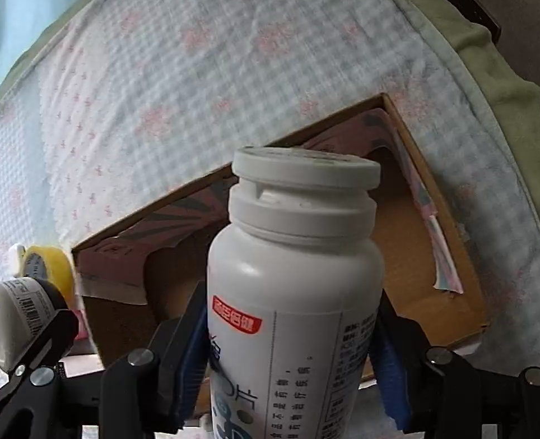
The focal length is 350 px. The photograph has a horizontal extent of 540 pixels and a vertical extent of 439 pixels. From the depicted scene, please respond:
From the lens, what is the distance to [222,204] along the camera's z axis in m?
0.279

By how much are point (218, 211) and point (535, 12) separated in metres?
0.446

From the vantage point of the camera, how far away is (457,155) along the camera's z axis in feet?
0.836

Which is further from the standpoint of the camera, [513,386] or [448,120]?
[448,120]

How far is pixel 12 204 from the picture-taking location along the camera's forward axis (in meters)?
0.468

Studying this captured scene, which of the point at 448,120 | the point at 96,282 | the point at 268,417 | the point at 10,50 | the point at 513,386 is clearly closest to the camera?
the point at 513,386

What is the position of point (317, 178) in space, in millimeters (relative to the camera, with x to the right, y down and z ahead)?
(11, -9, 78)

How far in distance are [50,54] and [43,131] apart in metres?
0.150

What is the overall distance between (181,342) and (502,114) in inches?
12.07

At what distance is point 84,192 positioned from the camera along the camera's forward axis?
15.78 inches

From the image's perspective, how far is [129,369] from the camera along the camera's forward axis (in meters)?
0.074

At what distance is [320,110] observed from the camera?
0.988ft

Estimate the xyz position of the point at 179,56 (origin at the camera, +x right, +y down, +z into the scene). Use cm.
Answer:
(-10.8, -18.9, 36.5)

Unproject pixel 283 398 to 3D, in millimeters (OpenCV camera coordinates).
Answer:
(3, 48, 85)

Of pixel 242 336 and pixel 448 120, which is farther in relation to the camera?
pixel 448 120

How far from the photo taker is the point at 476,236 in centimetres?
24.5

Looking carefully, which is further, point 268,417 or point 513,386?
point 268,417

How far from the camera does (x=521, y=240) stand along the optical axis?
0.749 feet

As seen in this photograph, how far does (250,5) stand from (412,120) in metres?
0.227

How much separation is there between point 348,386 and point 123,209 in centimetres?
34.3

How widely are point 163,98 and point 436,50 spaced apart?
29.3 centimetres

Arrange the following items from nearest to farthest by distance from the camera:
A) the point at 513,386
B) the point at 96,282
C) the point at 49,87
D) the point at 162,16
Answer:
the point at 513,386 < the point at 96,282 < the point at 162,16 < the point at 49,87

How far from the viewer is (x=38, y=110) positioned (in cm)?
46.4
